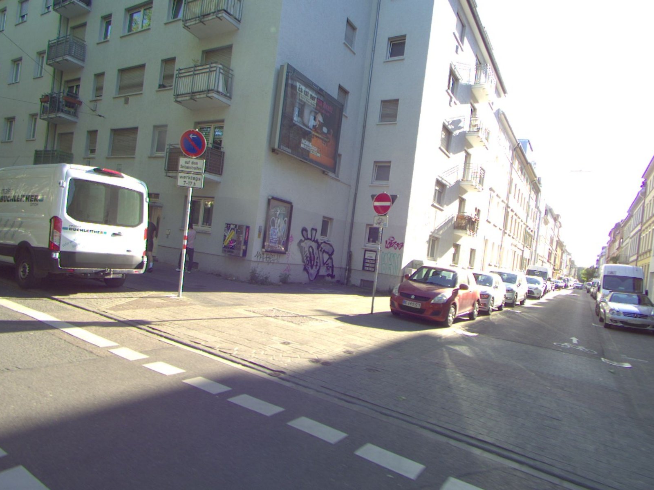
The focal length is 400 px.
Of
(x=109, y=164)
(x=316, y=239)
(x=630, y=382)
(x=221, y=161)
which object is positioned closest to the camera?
(x=630, y=382)

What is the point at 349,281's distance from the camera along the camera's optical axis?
18384 millimetres

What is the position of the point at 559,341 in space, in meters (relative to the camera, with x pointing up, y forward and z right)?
(-2.38, 10.01, 5.95)

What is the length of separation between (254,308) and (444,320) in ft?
15.5

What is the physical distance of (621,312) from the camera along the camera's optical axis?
14168mm

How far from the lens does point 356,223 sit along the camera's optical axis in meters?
18.4

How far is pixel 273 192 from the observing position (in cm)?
1435

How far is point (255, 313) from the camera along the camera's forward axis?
8540 millimetres

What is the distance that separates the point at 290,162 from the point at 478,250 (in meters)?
18.8

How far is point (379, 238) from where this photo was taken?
18030 millimetres

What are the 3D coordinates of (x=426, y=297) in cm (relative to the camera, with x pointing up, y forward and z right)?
(-128, 1012, 252)

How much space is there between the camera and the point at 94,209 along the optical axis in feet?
35.3

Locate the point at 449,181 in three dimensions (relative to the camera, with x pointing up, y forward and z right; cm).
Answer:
(322, 2119, 648)

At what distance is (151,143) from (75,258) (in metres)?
10.4

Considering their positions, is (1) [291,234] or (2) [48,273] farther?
(1) [291,234]

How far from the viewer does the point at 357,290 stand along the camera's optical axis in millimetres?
16541

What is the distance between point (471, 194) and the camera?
25.5 meters

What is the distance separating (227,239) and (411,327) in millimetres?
7385

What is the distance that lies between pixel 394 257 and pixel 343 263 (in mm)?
2528

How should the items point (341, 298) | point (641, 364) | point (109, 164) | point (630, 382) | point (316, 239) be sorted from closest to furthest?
point (630, 382) < point (641, 364) < point (341, 298) < point (316, 239) < point (109, 164)

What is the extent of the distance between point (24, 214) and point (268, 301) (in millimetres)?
5485

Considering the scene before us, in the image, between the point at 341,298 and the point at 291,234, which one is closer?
the point at 341,298

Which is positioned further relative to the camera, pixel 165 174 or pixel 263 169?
pixel 165 174
